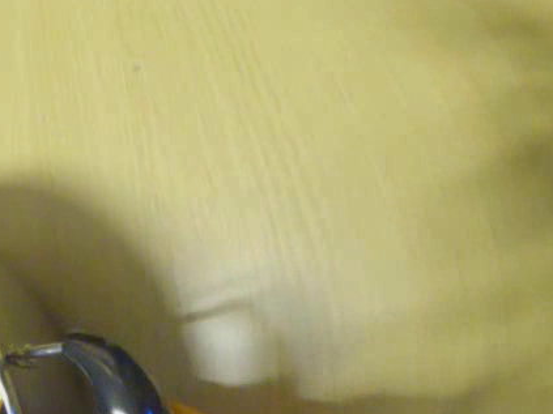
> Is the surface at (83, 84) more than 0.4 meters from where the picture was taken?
No.
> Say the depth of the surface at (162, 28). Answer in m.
Maybe 0.198 meters.
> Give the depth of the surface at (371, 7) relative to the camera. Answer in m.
It's about 0.178 meters away.
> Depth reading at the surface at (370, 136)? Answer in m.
It's 0.165 meters away.
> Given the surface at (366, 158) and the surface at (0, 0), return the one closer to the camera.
The surface at (366, 158) is the nearer one.
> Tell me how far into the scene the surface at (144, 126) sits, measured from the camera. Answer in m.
That's 0.187 meters.
